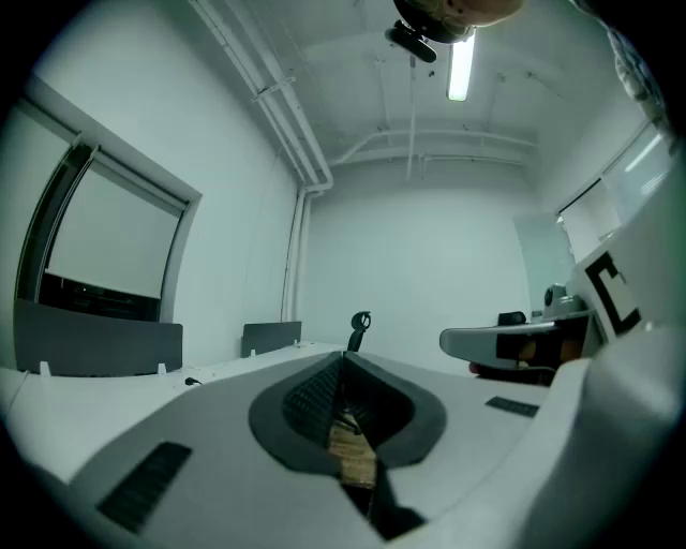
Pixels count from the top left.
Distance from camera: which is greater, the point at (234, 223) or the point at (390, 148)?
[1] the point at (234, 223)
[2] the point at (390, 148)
[2]
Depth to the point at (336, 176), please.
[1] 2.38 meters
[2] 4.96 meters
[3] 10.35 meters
[1]
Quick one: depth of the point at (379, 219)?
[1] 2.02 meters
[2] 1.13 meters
[1]
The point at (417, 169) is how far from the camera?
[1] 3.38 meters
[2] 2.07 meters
[2]
